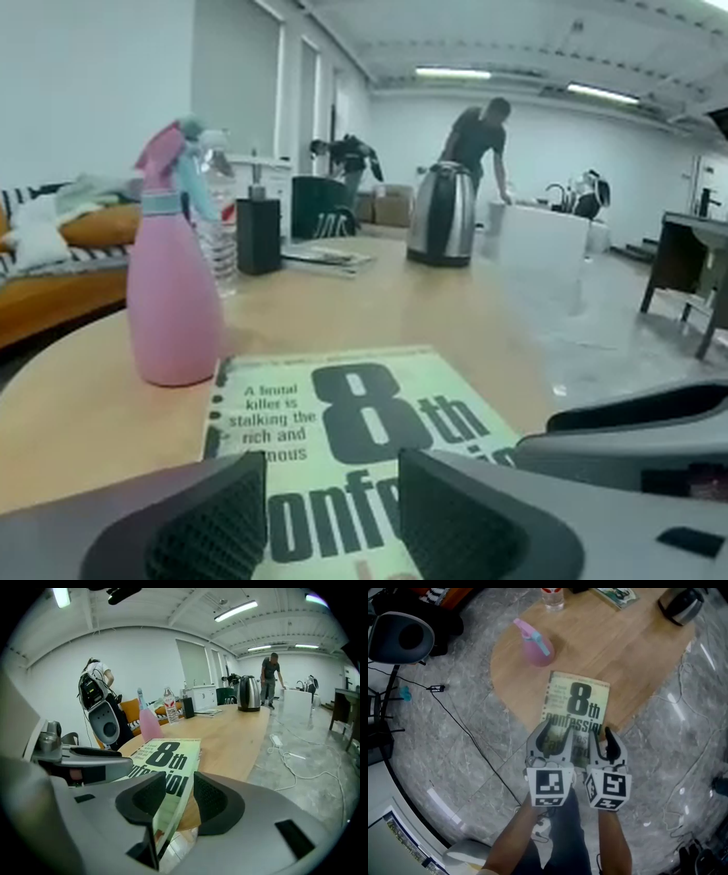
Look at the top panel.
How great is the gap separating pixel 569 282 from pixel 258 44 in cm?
386.5

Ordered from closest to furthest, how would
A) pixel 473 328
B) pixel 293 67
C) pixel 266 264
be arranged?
pixel 473 328 → pixel 266 264 → pixel 293 67

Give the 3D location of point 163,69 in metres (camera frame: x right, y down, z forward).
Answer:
(-1.365, -1.574, 1.654)

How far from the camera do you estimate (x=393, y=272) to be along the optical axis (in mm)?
614

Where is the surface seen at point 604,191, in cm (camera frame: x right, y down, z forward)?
(390.8, -158.4, 435.9)

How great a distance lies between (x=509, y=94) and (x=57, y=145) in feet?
20.637

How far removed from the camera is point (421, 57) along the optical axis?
4.263 meters

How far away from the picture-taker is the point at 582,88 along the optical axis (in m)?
3.942

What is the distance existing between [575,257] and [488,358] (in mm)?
2921

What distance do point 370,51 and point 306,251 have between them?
532.6cm

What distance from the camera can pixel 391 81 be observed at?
5.410 meters

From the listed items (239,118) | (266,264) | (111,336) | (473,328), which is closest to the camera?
(111,336)

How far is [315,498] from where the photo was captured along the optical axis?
147 millimetres

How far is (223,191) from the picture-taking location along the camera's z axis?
14.75 inches

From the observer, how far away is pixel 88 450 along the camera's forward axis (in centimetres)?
14.5

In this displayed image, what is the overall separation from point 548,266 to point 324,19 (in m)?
3.891

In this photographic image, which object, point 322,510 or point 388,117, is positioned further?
point 388,117

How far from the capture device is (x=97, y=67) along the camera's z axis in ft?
3.979

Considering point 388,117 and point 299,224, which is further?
point 388,117

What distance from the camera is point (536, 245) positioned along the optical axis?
2.651 m

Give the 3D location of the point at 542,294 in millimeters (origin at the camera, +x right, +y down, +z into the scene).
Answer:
(1394, 36, 2302)

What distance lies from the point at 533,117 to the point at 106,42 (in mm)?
6197
